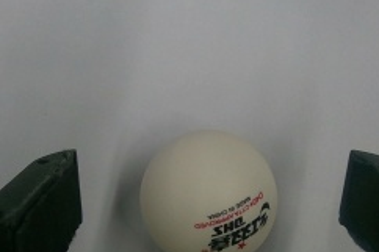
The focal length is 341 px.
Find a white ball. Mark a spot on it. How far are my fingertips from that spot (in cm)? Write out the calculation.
Where the fingertips would meet: pixel (210, 169), depth ≈ 11.4 cm
White ball: pixel (209, 198), depth ≈ 8.6 cm
Forward = object depth − fingertip depth = 8.6 − 11.4 = -2.8 cm
Right of the fingertips ≈ -0.3 cm
Down from the fingertips ≈ 0.5 cm
Total distance = √(forward² + right² + down²) = √((-2.8)² + (-0.3)² + 0.5²) = 2.9 cm
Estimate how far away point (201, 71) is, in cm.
13.2
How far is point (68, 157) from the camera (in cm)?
8.9
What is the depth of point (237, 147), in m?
0.093
